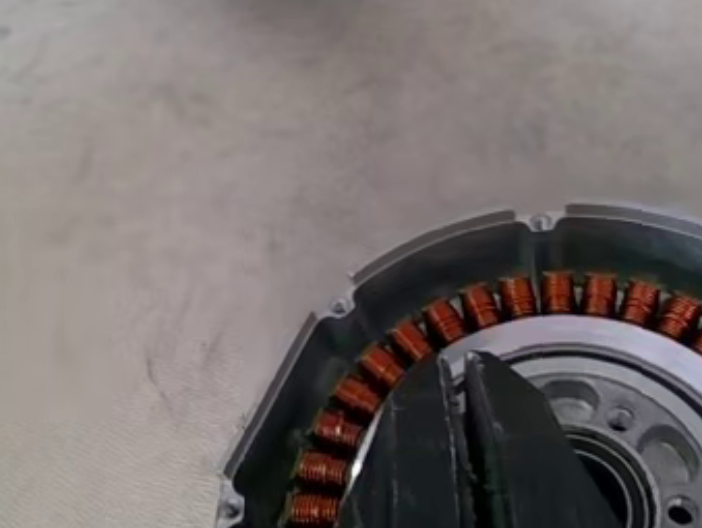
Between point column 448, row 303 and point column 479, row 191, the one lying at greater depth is point column 479, row 191.
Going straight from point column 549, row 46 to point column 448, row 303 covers 0.088 metres.
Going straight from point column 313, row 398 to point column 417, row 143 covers 0.073 metres.
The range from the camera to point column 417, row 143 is 0.176 metres.
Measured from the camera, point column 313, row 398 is 0.123 metres away.
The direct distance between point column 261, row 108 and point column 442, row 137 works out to 0.045 metres.
